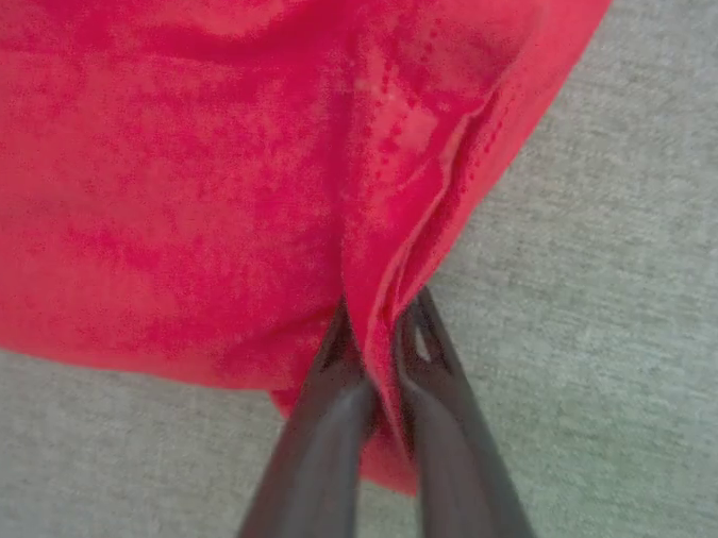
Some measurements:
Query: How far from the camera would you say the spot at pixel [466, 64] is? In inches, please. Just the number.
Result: 3.4
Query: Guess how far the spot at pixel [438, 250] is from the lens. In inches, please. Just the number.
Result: 3.6
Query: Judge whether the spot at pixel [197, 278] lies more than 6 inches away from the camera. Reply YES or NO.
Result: NO.
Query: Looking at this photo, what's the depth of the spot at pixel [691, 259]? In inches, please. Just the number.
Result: 3.6
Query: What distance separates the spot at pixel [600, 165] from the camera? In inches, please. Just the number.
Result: 3.6
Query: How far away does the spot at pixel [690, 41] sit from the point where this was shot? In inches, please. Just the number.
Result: 3.4
